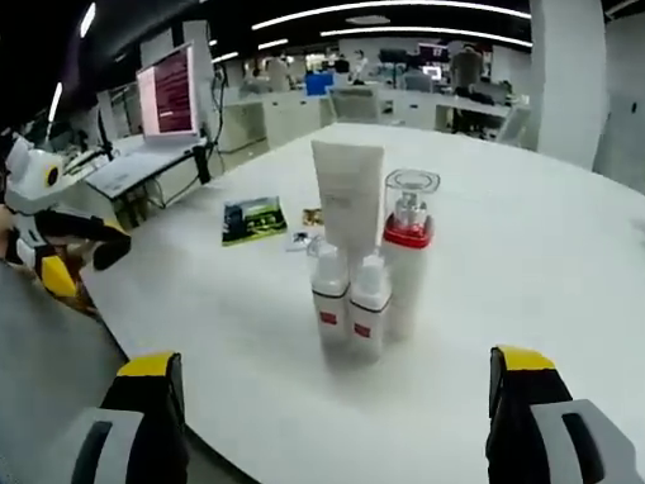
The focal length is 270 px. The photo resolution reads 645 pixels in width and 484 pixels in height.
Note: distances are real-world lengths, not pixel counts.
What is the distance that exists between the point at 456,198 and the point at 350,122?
1.73 metres

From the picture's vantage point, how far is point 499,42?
3286 millimetres

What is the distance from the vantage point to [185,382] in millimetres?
233

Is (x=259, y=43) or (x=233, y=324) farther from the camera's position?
(x=259, y=43)

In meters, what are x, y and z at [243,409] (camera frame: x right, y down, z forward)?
(-0.076, 0.158, 0.210)

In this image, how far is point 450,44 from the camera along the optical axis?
3.81 meters

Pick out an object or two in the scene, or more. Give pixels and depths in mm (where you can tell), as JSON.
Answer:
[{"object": "red-collared pump bottle", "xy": [407, 255], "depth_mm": 202}, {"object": "white table", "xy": [568, 261]}, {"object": "white tube", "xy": [349, 191], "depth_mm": 211}]

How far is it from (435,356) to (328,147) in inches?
8.78

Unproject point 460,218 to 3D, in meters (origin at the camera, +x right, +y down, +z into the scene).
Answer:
(0.250, -0.042, 0.441)

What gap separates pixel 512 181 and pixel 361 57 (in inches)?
215.52

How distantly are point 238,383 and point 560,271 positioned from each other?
47.0cm

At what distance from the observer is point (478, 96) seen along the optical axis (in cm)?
231.5

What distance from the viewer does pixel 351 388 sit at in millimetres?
224

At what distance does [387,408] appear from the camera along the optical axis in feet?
0.67

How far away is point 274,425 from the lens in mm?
198

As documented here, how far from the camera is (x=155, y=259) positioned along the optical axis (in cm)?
41.9

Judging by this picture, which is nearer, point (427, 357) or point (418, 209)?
point (418, 209)

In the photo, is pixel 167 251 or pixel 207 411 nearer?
pixel 207 411
